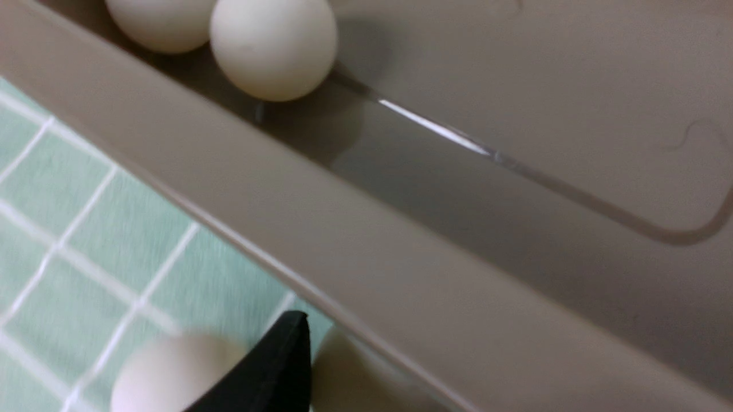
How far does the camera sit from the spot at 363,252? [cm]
about 8 centimetres
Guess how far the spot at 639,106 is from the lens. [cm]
about 17 centimetres
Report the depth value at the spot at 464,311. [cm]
about 7 centimetres
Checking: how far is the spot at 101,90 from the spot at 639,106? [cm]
about 15 centimetres
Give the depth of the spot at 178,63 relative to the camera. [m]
about 0.20 metres
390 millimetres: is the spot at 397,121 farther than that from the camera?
nope
